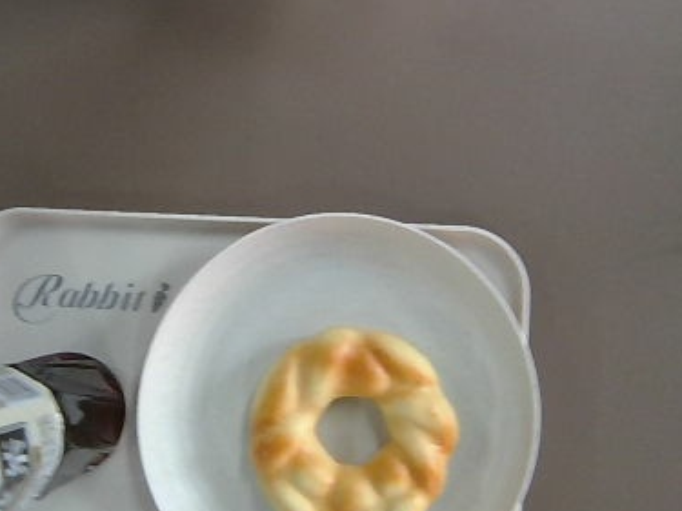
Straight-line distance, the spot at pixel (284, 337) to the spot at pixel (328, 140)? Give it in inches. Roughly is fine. ~4 inches
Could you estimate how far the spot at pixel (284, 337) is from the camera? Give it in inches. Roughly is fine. ~18 inches
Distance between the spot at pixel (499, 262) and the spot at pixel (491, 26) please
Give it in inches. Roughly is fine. ~5 inches
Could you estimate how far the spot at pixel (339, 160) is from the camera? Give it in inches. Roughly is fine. ~18 inches
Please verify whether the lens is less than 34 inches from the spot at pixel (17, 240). yes
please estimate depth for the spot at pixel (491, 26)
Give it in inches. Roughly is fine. ~18 inches
